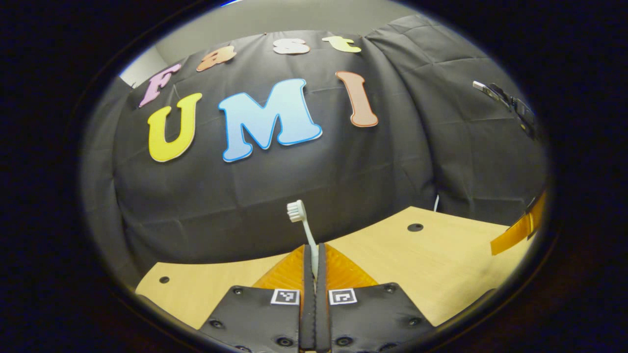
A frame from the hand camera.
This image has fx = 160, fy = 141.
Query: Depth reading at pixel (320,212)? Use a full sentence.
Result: The depth of pixel (320,212) is 622 mm.
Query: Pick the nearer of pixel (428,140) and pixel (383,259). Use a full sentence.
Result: Of pixel (428,140) and pixel (383,259), the one in front from the camera's view is pixel (383,259).
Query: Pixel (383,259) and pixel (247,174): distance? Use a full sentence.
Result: The straight-line distance between pixel (383,259) and pixel (247,174) is 560 mm.
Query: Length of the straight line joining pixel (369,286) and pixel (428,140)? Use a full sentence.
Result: The distance of pixel (369,286) from pixel (428,140) is about 1019 mm.
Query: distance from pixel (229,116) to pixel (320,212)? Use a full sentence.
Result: The estimated distance from pixel (320,212) to pixel (229,116) is 586 mm.
